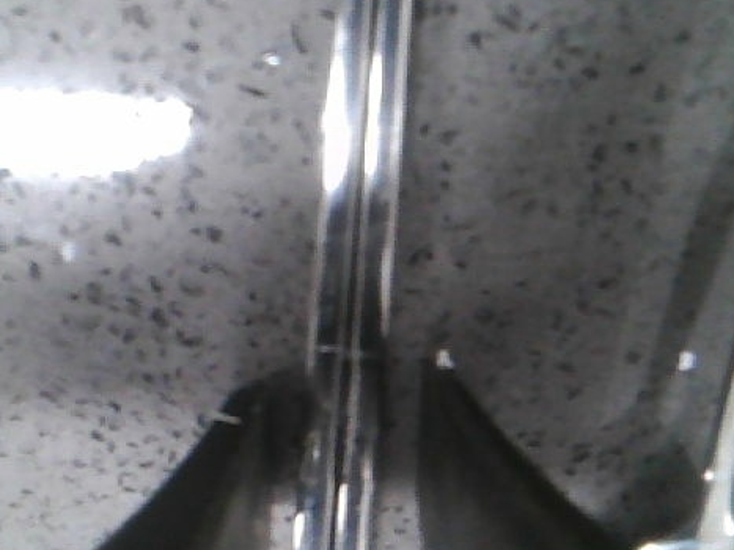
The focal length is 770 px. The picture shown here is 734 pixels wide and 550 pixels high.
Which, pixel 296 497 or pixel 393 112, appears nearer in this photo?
pixel 393 112

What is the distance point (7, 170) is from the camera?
10.4cm

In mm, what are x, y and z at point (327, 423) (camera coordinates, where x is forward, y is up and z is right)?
(126, -24, -6)

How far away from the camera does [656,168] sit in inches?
4.50

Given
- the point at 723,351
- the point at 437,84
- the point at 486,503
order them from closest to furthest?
the point at 486,503
the point at 437,84
the point at 723,351

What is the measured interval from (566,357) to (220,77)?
6.9 cm

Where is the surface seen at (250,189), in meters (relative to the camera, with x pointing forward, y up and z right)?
(0.109, 0.012, -0.017)

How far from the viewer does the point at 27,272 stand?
110 mm

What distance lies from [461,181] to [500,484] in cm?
4.5

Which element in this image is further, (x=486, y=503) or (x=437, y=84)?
(x=437, y=84)

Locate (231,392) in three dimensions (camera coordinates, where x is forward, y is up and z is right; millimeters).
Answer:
(122, -18, -21)

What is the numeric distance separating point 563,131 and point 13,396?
9.1cm

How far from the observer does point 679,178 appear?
11.5 centimetres

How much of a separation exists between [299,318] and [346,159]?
26mm

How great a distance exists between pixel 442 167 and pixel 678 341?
0.161 feet

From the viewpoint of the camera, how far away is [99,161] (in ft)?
0.344

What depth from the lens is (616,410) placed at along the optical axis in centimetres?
13.1

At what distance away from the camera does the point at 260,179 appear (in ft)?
0.356

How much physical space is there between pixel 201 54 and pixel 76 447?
0.214 ft

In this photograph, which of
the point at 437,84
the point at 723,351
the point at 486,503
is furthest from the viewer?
the point at 723,351

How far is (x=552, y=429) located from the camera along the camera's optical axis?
13.1 cm

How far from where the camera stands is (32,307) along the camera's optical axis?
0.112 meters

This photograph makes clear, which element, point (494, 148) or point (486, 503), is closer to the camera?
point (486, 503)
